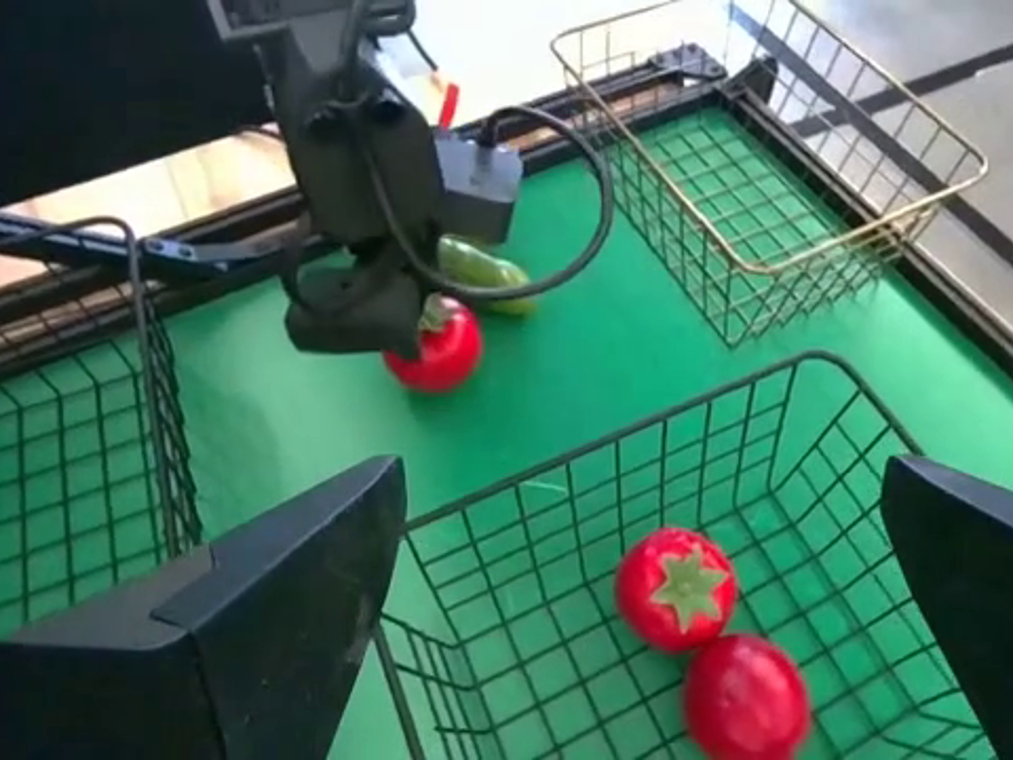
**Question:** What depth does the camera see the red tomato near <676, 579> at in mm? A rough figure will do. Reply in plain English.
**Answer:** The picture puts the red tomato near <676, 579> at a depth of 378 millimeters.

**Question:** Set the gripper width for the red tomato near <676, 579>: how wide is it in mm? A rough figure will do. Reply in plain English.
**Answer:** The estimated width of the red tomato near <676, 579> is 64 millimeters.

